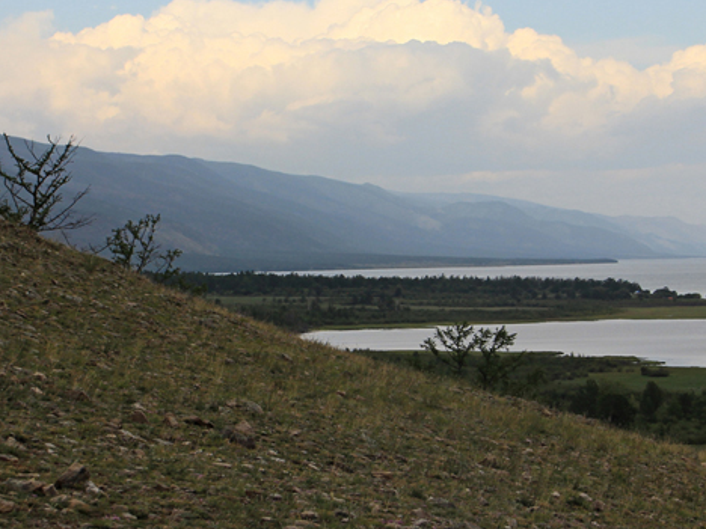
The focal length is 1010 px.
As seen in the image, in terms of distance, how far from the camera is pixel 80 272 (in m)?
26.2

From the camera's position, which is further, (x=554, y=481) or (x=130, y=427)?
(x=554, y=481)

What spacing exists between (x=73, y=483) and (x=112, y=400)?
493 cm

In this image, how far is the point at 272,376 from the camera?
2115 centimetres

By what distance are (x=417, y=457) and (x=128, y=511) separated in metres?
7.47

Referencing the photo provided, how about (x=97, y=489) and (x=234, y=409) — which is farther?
(x=234, y=409)

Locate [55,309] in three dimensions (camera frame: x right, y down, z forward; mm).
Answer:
(-6363, 972, 21103)

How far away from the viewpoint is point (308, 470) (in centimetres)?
1389

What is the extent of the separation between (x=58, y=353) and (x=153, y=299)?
29.3 ft

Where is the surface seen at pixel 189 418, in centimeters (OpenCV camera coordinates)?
(-251, 234, 1531)

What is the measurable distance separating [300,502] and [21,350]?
724 centimetres

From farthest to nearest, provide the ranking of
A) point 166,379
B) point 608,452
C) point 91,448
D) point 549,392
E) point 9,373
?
point 549,392, point 608,452, point 166,379, point 9,373, point 91,448

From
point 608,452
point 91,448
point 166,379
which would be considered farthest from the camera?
point 608,452

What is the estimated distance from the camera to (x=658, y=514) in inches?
639

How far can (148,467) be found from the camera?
40.0ft

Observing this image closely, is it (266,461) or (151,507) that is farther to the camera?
(266,461)

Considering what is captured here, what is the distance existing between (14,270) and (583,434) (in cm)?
1376

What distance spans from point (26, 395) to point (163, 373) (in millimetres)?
4382

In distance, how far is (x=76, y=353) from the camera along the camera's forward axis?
59.0ft

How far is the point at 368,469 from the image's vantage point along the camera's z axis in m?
14.9

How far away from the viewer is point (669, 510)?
55.5 feet

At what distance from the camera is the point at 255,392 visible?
740 inches

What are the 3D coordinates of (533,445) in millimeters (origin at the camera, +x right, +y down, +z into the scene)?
(3637, 3676, 21051)
